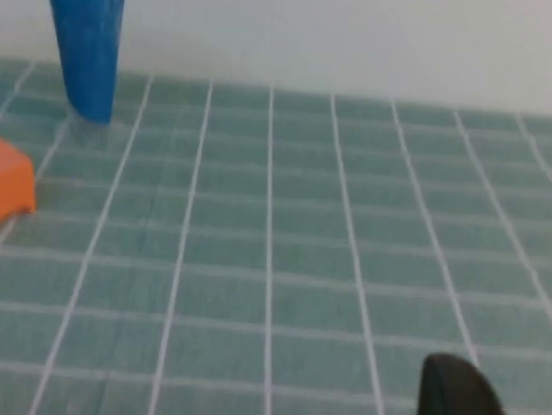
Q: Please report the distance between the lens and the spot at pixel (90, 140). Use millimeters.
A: 500
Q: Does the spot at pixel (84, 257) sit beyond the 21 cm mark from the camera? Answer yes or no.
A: Yes
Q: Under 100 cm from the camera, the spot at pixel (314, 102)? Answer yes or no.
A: Yes
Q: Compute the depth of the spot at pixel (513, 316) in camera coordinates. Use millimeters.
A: 405
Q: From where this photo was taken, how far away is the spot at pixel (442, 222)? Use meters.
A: 0.472
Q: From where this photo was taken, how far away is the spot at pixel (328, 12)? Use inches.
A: 22.6
